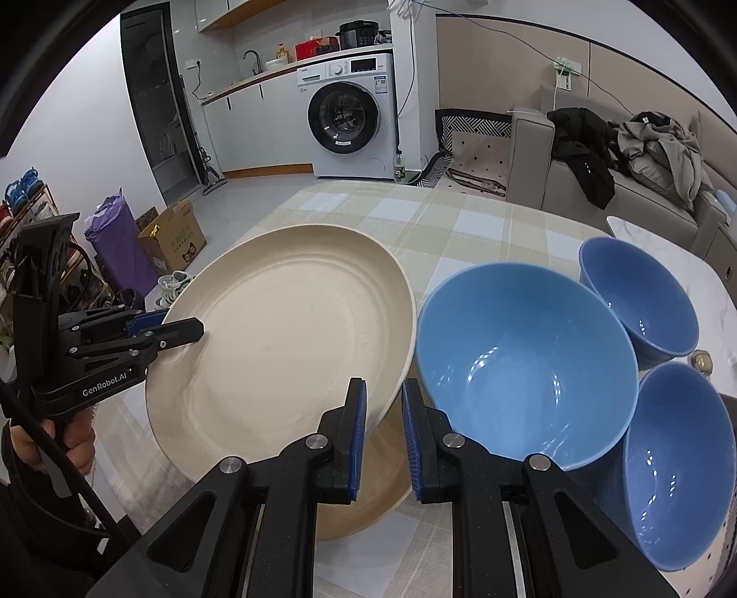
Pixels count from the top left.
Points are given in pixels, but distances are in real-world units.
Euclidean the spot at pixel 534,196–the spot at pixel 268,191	1.9 m
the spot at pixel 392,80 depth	1.3 m
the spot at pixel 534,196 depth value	1.3 m
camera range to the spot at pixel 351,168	1.9 m
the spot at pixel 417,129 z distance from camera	1.5 m
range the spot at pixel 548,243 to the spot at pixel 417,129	1.5 m
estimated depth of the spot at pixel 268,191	2.0 m
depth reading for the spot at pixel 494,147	1.8 m
